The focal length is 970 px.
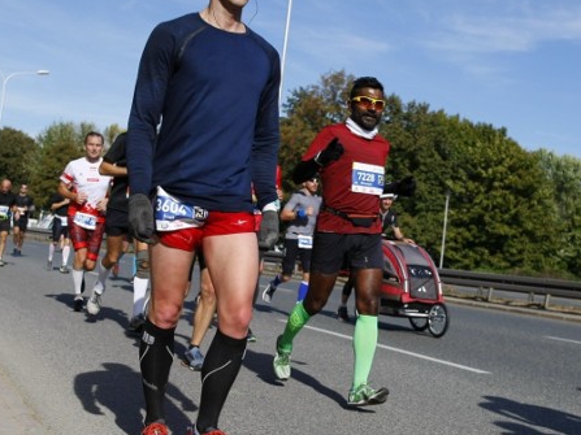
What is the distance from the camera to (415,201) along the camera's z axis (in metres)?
79.2

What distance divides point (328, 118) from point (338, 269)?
52.4 metres

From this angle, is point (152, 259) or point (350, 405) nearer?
point (152, 259)

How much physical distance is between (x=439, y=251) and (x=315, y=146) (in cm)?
7082

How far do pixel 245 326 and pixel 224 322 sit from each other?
0.11 metres

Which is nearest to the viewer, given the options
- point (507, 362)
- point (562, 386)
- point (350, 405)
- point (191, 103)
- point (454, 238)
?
point (191, 103)

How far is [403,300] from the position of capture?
12.6 meters

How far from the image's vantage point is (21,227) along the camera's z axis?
28.0 meters

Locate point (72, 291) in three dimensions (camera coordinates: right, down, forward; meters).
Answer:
(-3.24, 1.11, 14.62)

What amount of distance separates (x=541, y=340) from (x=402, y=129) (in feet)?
219

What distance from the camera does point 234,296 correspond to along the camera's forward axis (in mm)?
4235

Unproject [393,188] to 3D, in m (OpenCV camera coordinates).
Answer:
(0.80, -0.22, 7.57)

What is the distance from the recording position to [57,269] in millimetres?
21377

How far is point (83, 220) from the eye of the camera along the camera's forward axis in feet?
38.2

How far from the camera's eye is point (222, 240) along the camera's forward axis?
4279 mm

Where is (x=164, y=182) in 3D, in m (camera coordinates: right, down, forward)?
(-0.55, -0.15, 4.28)

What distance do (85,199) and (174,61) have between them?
764cm

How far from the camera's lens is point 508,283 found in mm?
24844

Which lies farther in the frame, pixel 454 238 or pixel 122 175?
pixel 454 238

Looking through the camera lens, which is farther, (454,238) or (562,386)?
(454,238)

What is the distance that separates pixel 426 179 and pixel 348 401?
72821mm

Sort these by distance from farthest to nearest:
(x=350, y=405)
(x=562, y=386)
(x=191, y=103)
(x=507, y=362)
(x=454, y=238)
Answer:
(x=454, y=238)
(x=507, y=362)
(x=562, y=386)
(x=350, y=405)
(x=191, y=103)

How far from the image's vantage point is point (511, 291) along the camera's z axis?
2449 cm
